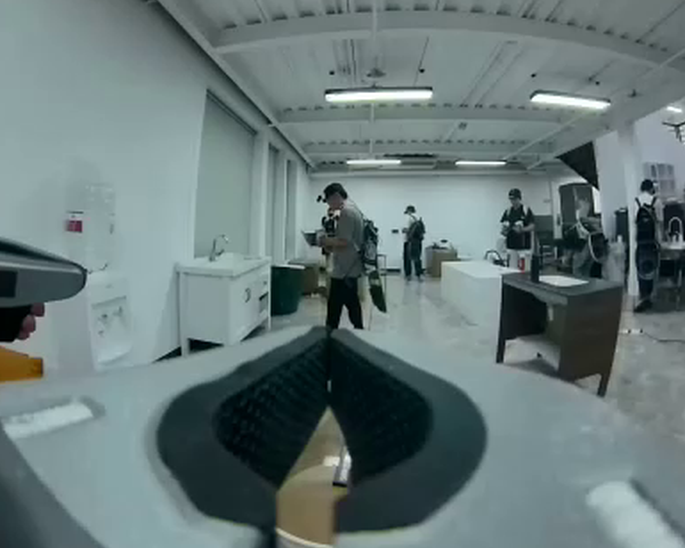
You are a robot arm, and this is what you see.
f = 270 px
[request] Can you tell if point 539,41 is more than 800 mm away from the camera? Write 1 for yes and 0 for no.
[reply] 1
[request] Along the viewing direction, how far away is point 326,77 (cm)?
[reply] 253.3
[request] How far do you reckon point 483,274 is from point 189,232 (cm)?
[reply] 323.0
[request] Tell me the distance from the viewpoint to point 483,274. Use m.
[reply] 3.167
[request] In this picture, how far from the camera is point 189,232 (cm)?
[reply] 211.5
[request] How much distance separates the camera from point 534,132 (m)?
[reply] 3.874
